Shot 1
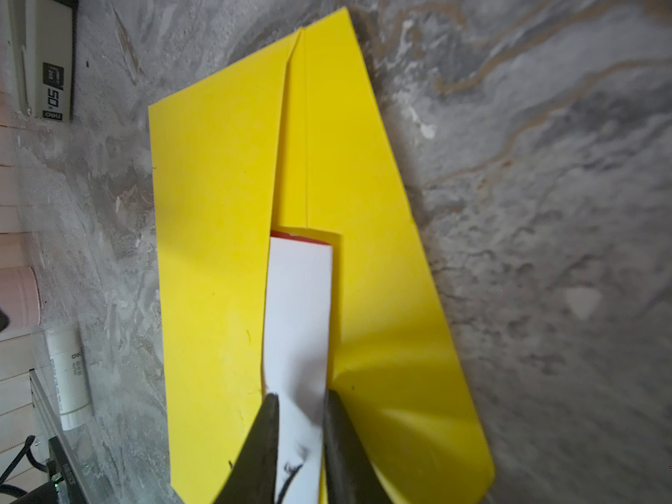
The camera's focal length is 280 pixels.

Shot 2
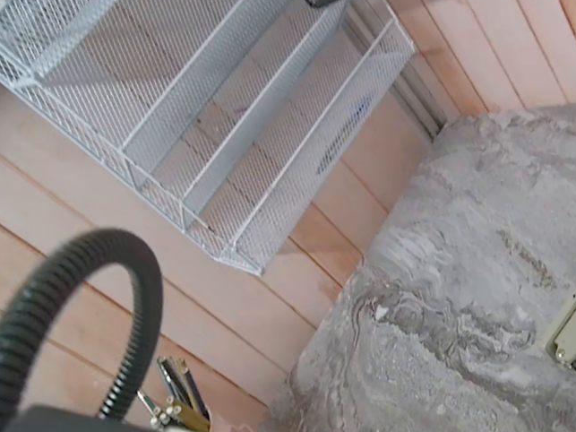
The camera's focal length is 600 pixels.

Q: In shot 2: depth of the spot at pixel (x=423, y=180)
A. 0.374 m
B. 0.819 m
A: B
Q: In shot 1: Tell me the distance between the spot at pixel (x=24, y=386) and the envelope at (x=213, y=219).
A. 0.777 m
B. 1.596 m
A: A
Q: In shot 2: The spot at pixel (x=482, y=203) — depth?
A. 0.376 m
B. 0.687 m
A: B
